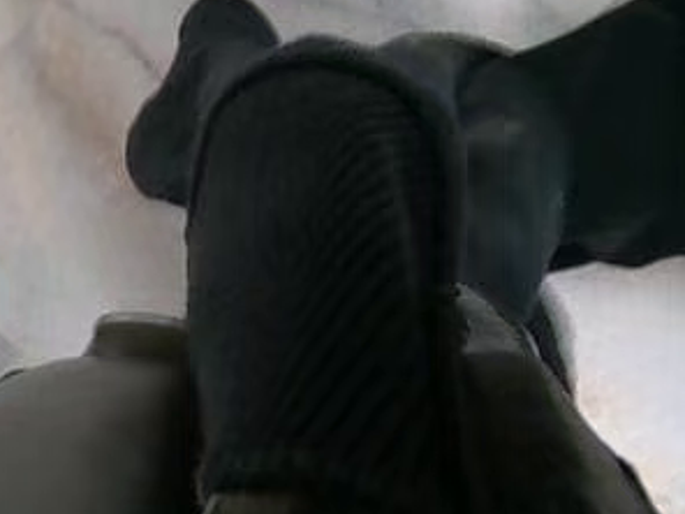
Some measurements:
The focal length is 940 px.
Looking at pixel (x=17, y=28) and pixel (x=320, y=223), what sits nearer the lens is pixel (x=320, y=223).
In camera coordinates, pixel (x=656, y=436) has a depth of 621 millimeters.
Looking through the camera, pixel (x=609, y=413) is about 619 millimeters away.
